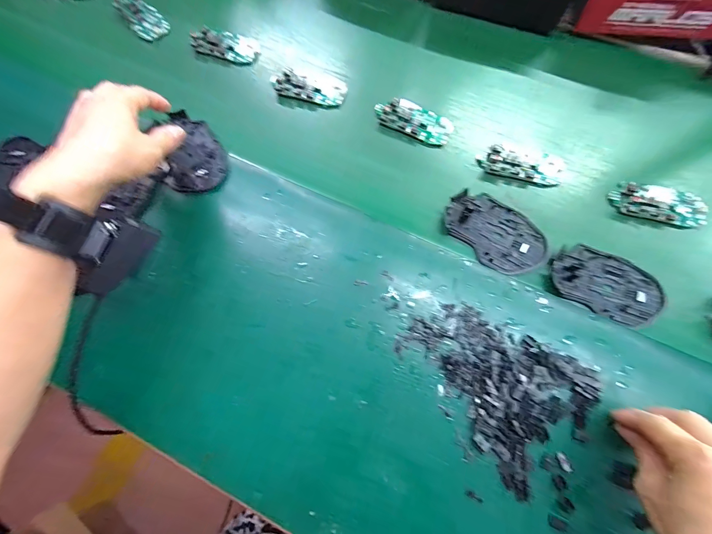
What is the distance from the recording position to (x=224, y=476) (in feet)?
0.87

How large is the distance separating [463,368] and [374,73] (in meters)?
0.39

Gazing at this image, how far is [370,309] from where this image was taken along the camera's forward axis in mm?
312

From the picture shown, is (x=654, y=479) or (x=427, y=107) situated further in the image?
(x=427, y=107)

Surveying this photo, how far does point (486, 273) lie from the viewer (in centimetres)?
32.4

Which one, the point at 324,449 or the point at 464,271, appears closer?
the point at 324,449

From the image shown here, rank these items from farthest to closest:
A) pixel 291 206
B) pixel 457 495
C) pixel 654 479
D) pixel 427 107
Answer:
1. pixel 427 107
2. pixel 291 206
3. pixel 457 495
4. pixel 654 479

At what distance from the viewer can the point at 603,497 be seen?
0.27m

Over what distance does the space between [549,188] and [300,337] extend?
0.33 meters

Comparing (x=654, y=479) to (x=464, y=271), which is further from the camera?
(x=464, y=271)

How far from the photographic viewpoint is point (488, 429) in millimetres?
276

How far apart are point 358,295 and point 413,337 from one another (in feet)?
0.23

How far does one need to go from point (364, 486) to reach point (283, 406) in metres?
0.10

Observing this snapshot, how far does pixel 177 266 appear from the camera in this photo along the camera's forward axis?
1.055 feet

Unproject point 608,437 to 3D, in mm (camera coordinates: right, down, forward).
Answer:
(229, 155, 278)

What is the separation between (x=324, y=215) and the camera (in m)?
0.34

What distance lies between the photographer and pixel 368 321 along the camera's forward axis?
0.31m

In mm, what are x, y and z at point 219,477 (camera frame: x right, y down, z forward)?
(-118, 182, 265)

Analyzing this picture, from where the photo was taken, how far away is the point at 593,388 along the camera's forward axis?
28.2cm

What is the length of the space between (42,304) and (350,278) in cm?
24.2

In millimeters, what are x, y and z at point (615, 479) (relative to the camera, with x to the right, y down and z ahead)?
(229, 187, 270)

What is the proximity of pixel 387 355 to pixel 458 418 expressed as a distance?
84 millimetres

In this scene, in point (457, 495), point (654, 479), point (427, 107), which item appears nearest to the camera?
point (654, 479)
